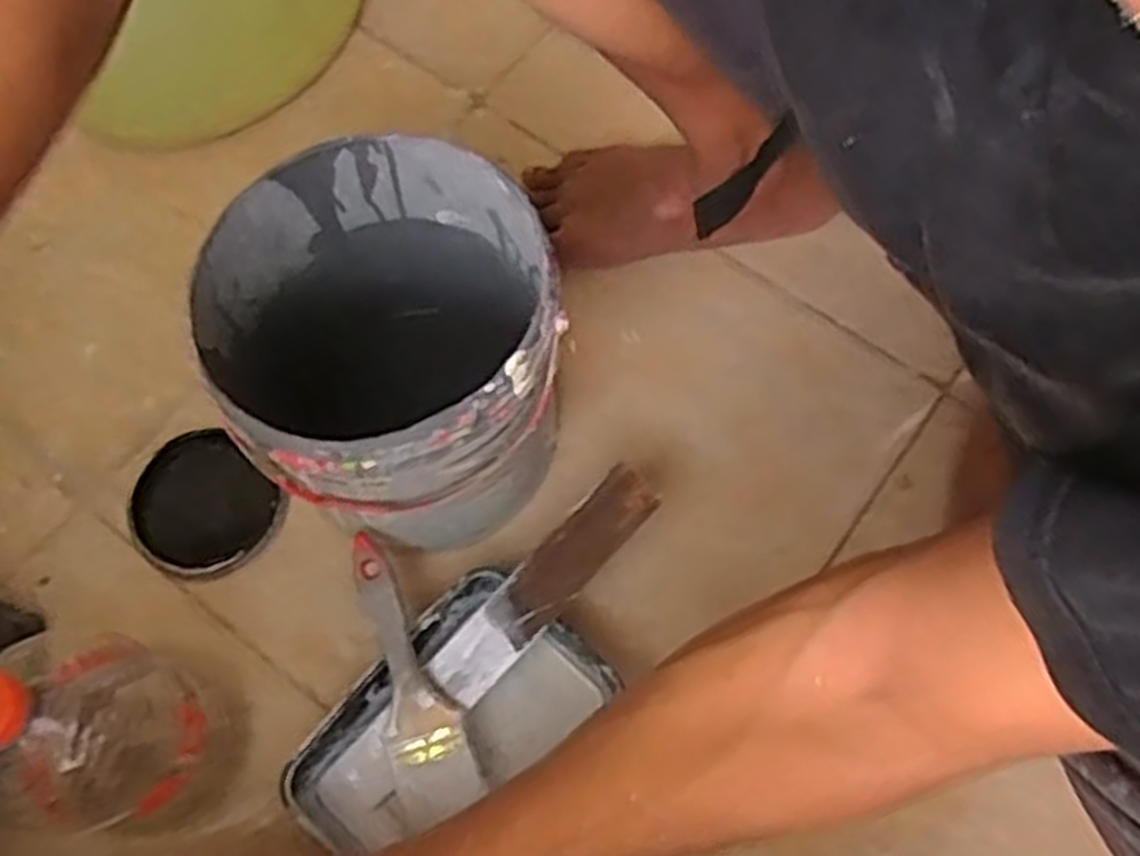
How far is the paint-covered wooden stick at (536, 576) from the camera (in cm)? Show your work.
Edges: (644, 479), (445, 692)
Real span across the view ≈ 16.6 cm
Span in the image = √((644 - 445)² + (692 - 479)²) = 291 px
Focal length ≈ 1010 px
Depth = focal length · real span / span in the image = 1010 · 16.6 / 291 = 57.6 cm
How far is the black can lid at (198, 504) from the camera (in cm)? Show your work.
Edges: (147, 559), (250, 460)
Real span across the view ≈ 9.2 cm
Span in the image = √((250 - 147)² + (559 - 460)²) = 143 px
Depth = focal length · real span / span in the image = 1010 · 9.2 / 143 = 65.0 cm
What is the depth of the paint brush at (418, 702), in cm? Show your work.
Edges: (360, 533), (451, 817)
Real span across the view ≈ 16.8 cm
Span in the image = √((451 - 360)² + (817 - 533)²) = 298 px
Depth = focal length · real span / span in the image = 1010 · 16.8 / 298 = 56.9 cm
